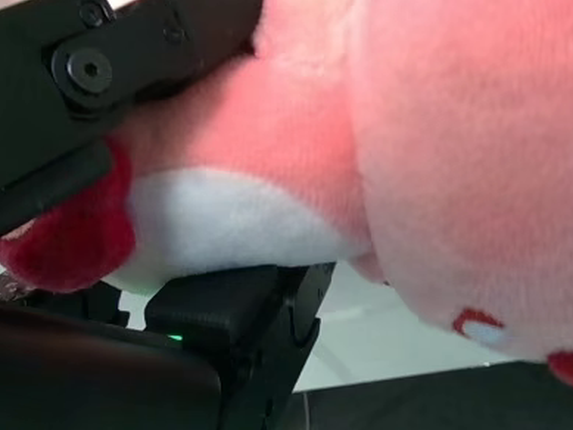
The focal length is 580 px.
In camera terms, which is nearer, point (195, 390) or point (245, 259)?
point (195, 390)

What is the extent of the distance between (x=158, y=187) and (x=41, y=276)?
0.077 feet

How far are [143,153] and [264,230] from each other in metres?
0.023

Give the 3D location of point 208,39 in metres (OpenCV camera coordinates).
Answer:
(-0.013, -0.028, 0.092)

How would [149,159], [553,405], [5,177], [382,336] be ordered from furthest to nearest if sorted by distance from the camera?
[553,405] > [382,336] > [149,159] > [5,177]

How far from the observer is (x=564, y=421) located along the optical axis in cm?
64.4

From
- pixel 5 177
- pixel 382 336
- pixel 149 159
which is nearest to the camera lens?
pixel 5 177

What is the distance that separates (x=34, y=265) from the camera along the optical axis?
3.49 inches

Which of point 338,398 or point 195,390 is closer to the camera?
point 195,390

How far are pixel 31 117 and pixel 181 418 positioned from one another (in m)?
0.046

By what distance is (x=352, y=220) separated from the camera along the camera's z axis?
0.311ft

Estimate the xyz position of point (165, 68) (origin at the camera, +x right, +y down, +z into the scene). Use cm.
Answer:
(-1.8, -2.2, 8.6)

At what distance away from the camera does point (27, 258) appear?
3.47 inches

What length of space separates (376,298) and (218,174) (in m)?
0.243

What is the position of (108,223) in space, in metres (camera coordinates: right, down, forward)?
(-0.029, 0.001, 0.091)

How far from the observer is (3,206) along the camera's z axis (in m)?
0.074

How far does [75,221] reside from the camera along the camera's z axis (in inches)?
3.49

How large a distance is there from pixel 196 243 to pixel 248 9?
1.59 inches

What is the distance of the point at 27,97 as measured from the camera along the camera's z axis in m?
0.074

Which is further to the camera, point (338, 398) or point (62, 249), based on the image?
point (338, 398)

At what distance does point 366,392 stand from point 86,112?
69.4 cm

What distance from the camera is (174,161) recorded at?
93mm

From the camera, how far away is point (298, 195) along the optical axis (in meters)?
0.092
